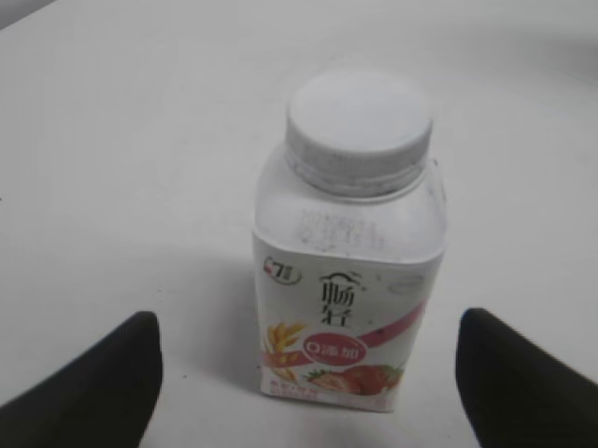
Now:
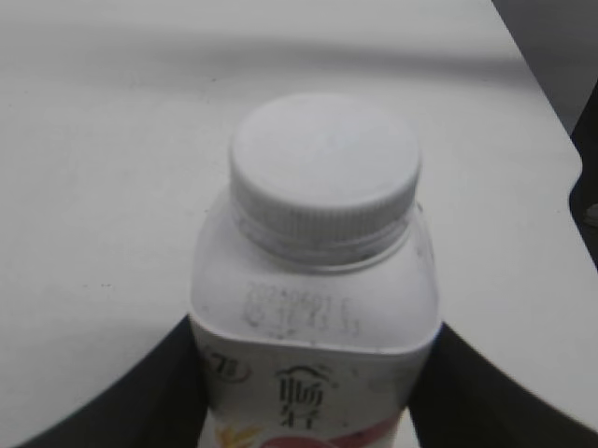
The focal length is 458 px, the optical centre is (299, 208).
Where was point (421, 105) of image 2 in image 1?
[531, 95]
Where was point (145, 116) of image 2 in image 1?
[269, 85]
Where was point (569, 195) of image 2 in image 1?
out of view
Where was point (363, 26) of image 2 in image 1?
[479, 13]
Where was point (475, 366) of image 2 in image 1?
on the gripper
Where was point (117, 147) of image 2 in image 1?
[246, 110]
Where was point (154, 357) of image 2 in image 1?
on the gripper
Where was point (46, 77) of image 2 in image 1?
[188, 44]
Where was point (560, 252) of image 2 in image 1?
out of view
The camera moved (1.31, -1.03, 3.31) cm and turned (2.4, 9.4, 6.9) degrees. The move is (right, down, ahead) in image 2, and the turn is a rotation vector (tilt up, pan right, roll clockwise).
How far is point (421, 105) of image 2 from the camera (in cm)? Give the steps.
Same point in image 1: (531, 95)
Lens distortion: small
Corrected for the turn = (531, 95) rotated by (-2.4, -9.4, -6.9) degrees = (429, 101)
Disparity in x = 429 − 421 = 8 px, too small to triangulate
Estimated depth ≈ 31.9 cm
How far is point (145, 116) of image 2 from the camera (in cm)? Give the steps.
Same point in image 1: (269, 85)
Lens distortion: small
Corrected for the turn = (269, 85) rotated by (-2.4, -9.4, -6.9) degrees = (179, 111)
Disparity in x = 179 − 145 = 34 px
Pixels from centre = 179 − 299 = -120 px
Depth = (focal length × move right − pixels from centre × move ahead) ÷ disparity = (458 × 1.31 − (-120) × 3.31) ÷ 34 = (599.98 − (-397.2)) ÷ 34 = 997.18 ÷ 34 = 29.3 cm
